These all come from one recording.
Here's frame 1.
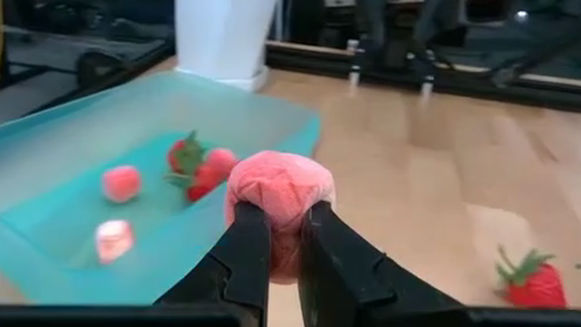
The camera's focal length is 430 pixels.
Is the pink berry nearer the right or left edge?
left
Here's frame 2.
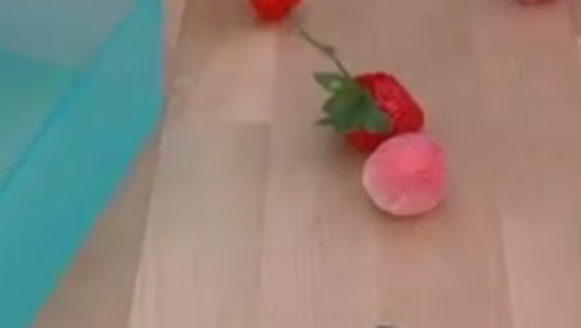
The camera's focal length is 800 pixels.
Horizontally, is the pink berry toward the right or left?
right
